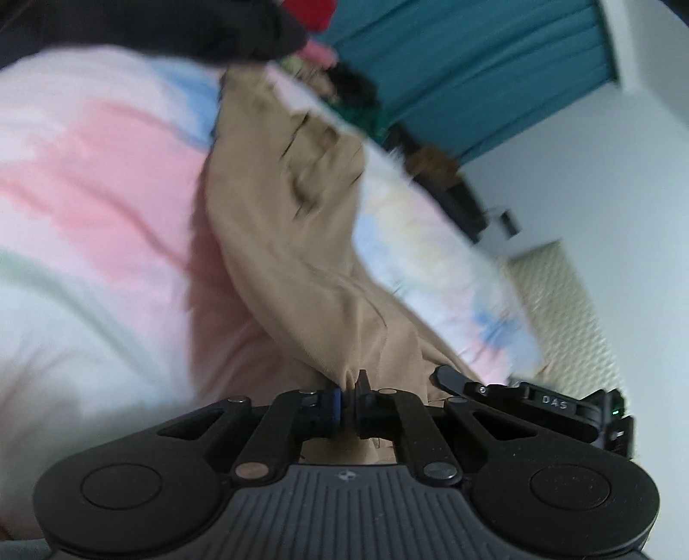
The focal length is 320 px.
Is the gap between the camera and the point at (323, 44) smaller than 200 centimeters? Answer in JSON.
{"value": true}
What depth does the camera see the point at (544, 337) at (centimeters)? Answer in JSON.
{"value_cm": 152.2}
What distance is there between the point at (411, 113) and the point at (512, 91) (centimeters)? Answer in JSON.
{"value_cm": 76.8}
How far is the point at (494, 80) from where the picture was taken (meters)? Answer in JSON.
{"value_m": 1.548}
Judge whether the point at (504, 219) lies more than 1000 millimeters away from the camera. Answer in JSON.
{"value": true}
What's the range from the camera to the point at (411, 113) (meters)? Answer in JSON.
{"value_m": 1.764}
